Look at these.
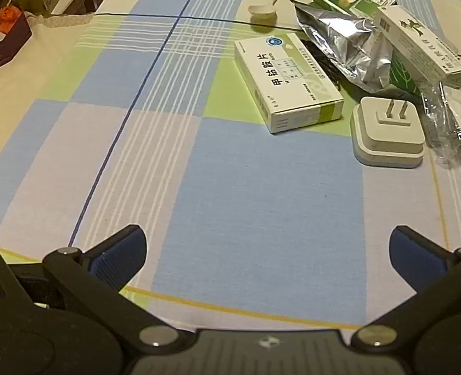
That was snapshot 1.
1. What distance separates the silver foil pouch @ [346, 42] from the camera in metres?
Its depth is about 0.362 metres.
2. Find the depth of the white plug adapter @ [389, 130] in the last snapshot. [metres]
0.297 metres, roughly.
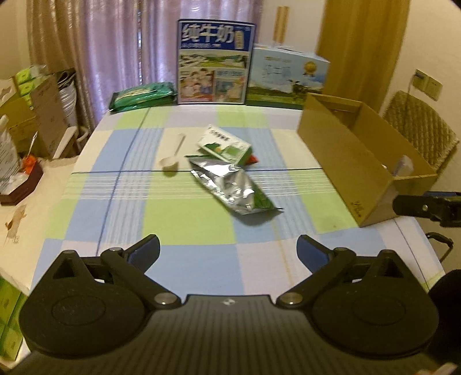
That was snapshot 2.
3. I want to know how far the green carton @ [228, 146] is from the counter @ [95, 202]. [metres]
About 0.287 metres apart.
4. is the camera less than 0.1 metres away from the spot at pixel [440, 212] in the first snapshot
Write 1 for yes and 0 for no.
0
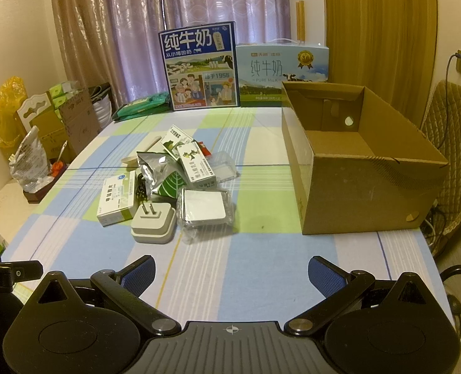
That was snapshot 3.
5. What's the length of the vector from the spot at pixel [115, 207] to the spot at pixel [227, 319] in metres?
Around 0.261 metres, point to point.
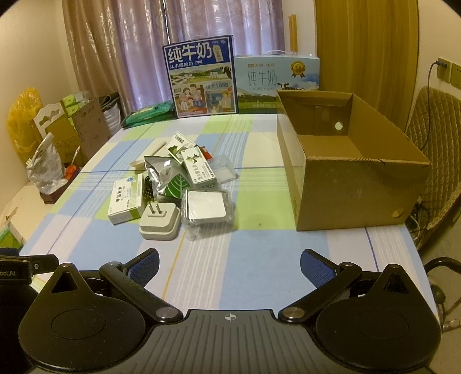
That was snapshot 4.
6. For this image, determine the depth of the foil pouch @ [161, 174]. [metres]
0.426 metres.
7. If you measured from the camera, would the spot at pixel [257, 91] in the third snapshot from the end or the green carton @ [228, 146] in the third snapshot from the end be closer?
The green carton @ [228, 146] in the third snapshot from the end is closest.
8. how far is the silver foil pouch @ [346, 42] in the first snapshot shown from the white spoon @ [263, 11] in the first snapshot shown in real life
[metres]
My estimate is 0.119 metres.
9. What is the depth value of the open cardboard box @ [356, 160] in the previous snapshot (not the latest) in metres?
Looks like 0.231 metres.
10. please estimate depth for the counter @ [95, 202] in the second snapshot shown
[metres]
The depth is 0.349 metres.
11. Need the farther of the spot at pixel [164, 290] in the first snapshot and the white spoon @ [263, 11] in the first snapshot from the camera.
The white spoon @ [263, 11] in the first snapshot.
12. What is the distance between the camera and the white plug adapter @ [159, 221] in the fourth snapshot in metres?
Looks like 0.330 metres.
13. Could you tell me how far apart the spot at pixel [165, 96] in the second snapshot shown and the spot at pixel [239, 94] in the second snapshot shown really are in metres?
About 0.241 metres apart.
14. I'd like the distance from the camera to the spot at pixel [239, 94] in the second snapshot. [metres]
Looks like 0.657 metres.
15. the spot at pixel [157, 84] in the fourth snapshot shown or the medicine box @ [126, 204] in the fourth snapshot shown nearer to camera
Looks like the medicine box @ [126, 204] in the fourth snapshot shown.
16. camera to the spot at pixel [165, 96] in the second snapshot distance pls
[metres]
The spot at pixel [165, 96] in the second snapshot sits about 0.614 metres away.
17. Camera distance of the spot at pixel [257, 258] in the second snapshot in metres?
0.308 metres, roughly.
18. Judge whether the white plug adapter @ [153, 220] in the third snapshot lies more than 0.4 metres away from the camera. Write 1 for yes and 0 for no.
0
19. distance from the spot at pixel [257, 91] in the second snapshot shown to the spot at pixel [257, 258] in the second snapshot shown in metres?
Somewhere around 0.543 metres.
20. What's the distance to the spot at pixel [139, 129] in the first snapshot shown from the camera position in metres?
I'd say 0.340 metres.
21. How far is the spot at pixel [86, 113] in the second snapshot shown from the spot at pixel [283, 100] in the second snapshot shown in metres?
About 1.512 metres apart.
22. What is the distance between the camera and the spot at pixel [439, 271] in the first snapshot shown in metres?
Approximately 0.094 metres.
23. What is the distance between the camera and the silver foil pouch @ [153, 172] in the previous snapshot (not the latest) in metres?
Looks like 0.426 metres.
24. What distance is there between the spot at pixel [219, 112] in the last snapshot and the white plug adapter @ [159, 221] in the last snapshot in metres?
Close to 0.512 metres.
